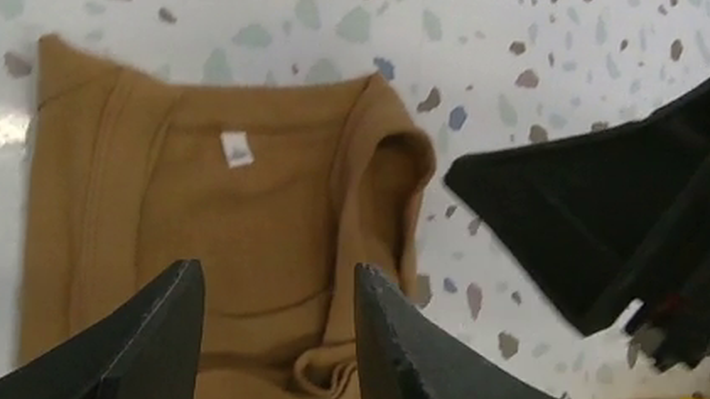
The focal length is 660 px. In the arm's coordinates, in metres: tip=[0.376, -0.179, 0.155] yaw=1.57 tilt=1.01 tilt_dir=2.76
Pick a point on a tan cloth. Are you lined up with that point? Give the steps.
Tan cloth: at (135, 194)
Spot straight below the gripper: (123, 247)
Error right in the image ≈ 0.005 m
Error up in the image ≈ 0.021 m
Image right, in the arm's axes = (cos(yaw), sin(yaw)) = (cos(1.57), sin(1.57)) = (0.001, 1.000)
Image up, in the arm's axes = (-sin(yaw), cos(yaw)) = (-1.000, 0.001)
Move = error right · image right + error up · image up = 0.005 · (0.001, 1.000) + 0.021 · (-1.000, 0.001) = (-0.021, 0.005) m
Goal = tip + move = (0.376, -0.179) + (-0.021, 0.005) = (0.355, -0.174) m
Length of the move = √((-0.021)² + 0.005²) = 0.022 m
Lined up (within 0.02 m)? 0.022 ≥ 0.02, so no
